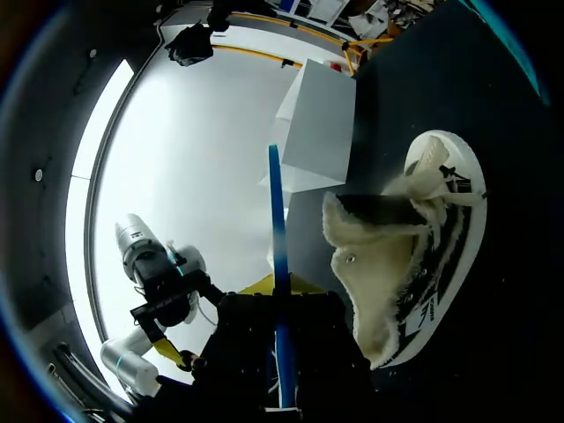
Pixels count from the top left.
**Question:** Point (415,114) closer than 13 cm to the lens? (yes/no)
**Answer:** no

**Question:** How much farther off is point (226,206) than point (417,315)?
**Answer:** 142.4 cm

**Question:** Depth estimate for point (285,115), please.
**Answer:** 64.8 cm

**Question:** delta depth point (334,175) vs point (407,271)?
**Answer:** 26.9 cm

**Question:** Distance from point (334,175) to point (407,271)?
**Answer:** 29.0 cm

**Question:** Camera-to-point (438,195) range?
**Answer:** 9.3 cm

